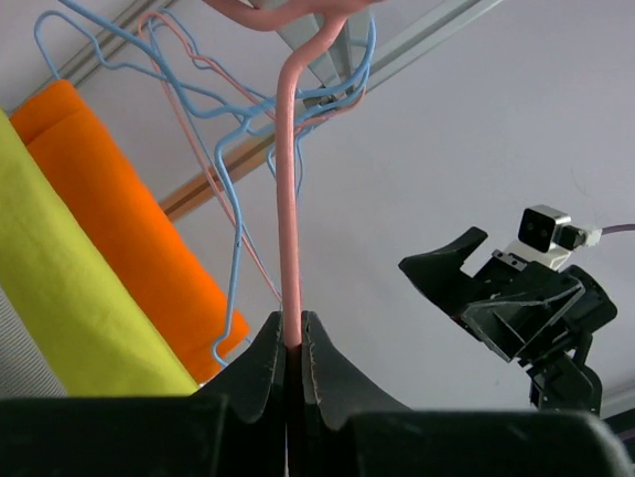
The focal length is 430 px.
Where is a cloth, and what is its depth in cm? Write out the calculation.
Pixel: (93, 177)
Edges: (35, 96), (212, 344)
Apparent size = sqrt((212 - 35)**2 + (344 - 96)**2) = 305 px
Real size ~ 26.3 cm
Distance from the camera = focal length * real size / apparent size = 430 * 26.3 / 305 = 37.1 cm
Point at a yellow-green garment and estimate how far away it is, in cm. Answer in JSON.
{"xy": [103, 348], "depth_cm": 29.1}
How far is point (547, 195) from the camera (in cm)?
71.1
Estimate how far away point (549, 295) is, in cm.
39.7
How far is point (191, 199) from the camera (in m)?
0.632
